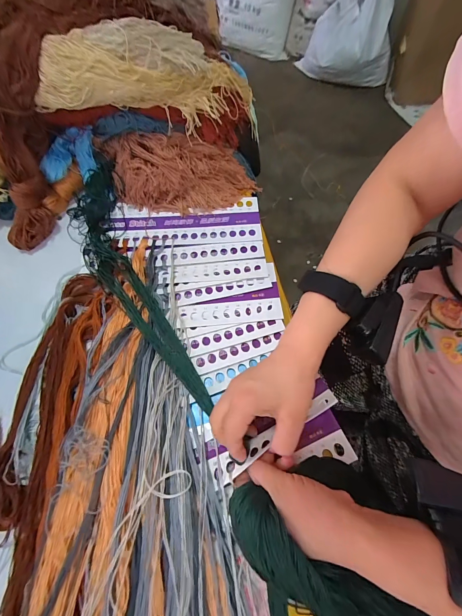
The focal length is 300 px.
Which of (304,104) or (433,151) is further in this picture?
(304,104)

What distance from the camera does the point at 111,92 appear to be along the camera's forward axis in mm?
340

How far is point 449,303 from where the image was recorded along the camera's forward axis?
1.036 feet

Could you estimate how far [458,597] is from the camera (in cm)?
17.5

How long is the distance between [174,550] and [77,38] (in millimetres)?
506

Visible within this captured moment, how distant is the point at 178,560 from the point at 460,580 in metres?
0.202

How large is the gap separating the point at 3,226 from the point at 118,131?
209 millimetres

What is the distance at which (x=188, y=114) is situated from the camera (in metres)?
0.379

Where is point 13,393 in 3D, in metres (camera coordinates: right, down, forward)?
(-0.239, 0.094, 0.326)

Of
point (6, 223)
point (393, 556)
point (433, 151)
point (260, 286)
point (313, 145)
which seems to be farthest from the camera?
point (313, 145)

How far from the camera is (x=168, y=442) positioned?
0.943ft

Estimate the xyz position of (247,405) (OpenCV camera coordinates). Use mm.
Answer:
(14, 83, 253)

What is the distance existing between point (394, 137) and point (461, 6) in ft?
1.662

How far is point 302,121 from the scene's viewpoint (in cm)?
130.2

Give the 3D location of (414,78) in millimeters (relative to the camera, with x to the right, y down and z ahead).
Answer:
(816, -1020, 1319)

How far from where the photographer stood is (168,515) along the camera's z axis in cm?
26.4

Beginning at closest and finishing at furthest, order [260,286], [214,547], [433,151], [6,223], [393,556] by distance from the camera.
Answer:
[393,556], [433,151], [214,547], [260,286], [6,223]

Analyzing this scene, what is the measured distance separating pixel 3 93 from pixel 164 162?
0.580 ft

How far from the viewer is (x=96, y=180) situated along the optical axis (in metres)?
0.407

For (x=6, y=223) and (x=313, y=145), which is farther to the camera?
(x=313, y=145)

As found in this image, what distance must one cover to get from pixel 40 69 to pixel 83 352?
30.8 centimetres

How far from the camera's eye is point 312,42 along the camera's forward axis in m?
1.314

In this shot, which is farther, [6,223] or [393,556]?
[6,223]
